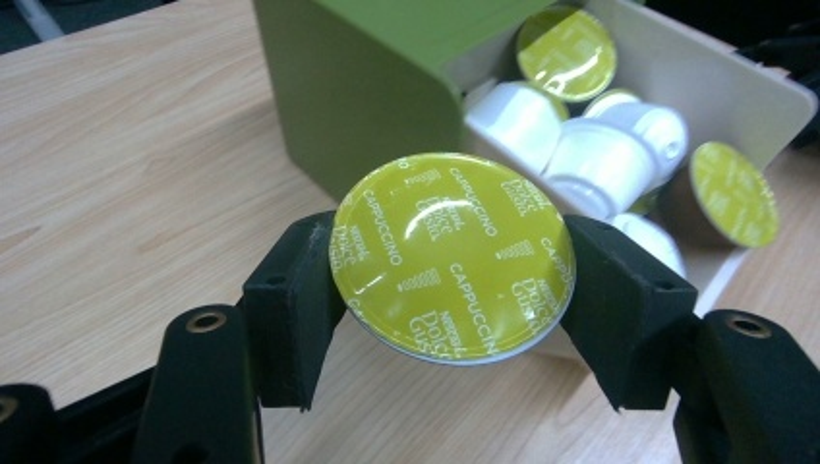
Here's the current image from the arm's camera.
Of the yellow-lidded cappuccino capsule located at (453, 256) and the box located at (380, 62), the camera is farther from the box.
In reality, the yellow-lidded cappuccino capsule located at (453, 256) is 5 centimeters wide.
